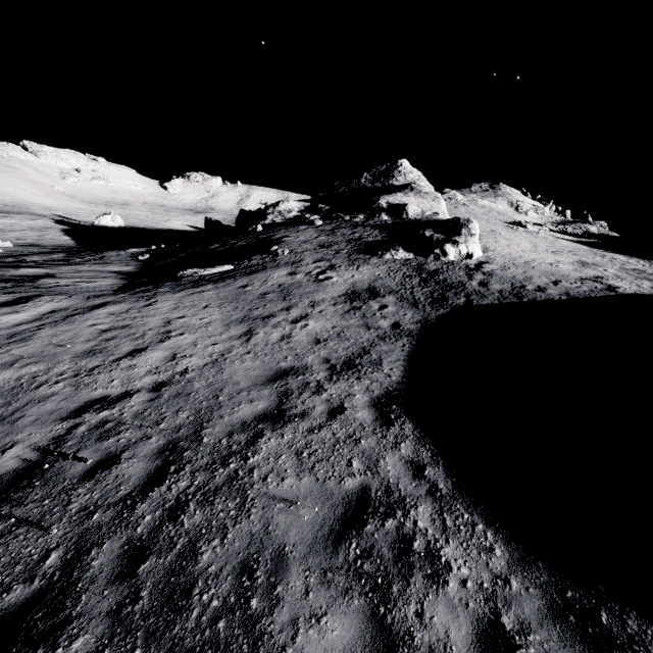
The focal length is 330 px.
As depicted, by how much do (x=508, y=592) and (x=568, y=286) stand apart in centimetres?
1727

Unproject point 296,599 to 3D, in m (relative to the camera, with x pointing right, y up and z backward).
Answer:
(-0.33, -2.99, -3.58)

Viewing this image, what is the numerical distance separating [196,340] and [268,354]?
238 centimetres

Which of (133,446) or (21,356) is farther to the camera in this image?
(21,356)

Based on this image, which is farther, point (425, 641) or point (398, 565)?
point (398, 565)

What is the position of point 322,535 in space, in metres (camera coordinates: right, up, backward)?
(-0.05, -2.73, -4.28)

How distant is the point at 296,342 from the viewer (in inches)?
396

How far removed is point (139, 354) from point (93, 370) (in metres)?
1.10

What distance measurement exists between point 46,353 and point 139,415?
163 inches

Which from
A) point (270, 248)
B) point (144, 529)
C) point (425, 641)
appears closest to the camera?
point (425, 641)

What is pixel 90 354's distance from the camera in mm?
8516

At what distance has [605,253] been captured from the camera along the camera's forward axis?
32469 mm

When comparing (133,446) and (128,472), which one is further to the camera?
(133,446)

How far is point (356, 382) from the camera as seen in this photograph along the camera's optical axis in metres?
7.98

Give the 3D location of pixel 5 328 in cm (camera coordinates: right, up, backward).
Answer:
(-983, -5, -1000)

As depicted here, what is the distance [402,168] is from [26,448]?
53.9m

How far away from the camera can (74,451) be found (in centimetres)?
567

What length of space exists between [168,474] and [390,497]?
347 centimetres

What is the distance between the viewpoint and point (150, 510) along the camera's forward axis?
462 cm

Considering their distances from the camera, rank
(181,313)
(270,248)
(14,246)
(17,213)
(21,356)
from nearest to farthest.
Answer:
(21,356), (181,313), (270,248), (14,246), (17,213)

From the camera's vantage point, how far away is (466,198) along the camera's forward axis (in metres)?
49.2

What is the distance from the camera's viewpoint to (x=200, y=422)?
634cm

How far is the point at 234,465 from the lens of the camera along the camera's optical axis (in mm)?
5344
